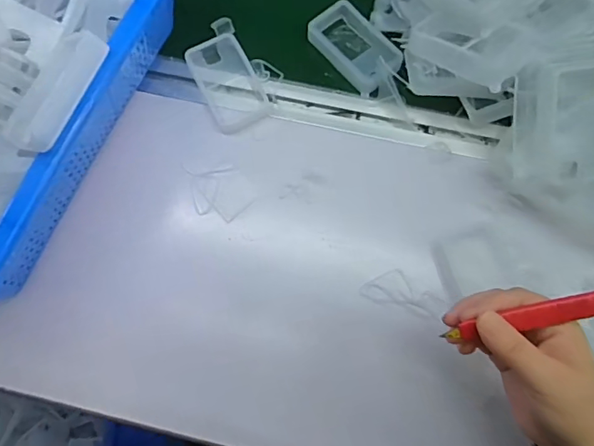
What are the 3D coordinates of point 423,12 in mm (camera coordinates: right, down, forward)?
(116, -194, 457)

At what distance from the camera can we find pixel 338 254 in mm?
454

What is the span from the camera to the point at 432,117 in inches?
19.27

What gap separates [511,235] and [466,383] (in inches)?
5.35

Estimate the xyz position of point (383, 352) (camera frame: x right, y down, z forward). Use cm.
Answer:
(7.6, 11.4, 43.6)

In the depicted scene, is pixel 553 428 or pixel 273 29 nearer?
pixel 553 428

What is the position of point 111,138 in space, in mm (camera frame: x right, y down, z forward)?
(-185, -84, 492)

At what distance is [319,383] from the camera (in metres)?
0.441

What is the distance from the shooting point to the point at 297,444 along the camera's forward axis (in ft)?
1.393

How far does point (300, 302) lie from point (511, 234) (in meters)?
0.198

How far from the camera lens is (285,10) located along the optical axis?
953 millimetres

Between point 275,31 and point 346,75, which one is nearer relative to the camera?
point 346,75

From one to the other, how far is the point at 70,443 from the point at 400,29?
0.880 m

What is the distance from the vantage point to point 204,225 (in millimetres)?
468

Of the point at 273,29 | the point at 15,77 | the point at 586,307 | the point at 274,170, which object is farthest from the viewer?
the point at 273,29

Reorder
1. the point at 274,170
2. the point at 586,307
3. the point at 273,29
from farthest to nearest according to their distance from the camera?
the point at 273,29 → the point at 274,170 → the point at 586,307

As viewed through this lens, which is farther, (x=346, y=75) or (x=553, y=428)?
(x=346, y=75)

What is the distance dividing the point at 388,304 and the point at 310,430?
12.9 centimetres

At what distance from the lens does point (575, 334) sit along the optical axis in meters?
0.313

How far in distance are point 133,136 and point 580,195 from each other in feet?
1.365

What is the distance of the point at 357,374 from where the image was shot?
0.438 m

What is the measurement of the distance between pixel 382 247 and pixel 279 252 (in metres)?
0.095

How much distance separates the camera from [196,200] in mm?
472
